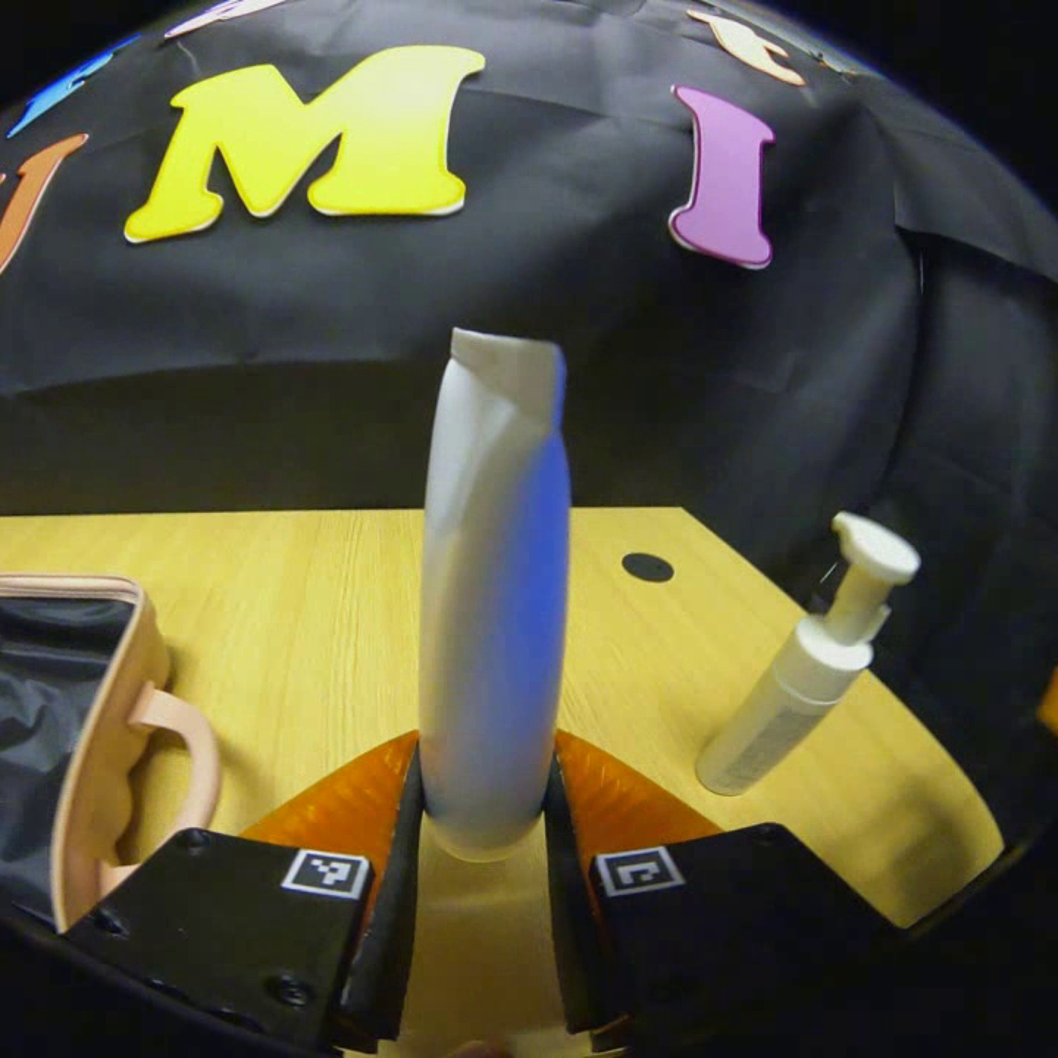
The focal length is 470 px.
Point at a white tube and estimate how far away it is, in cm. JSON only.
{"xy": [497, 519], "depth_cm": 8.1}
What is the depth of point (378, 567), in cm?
38.5
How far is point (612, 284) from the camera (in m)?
0.386
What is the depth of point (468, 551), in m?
0.083
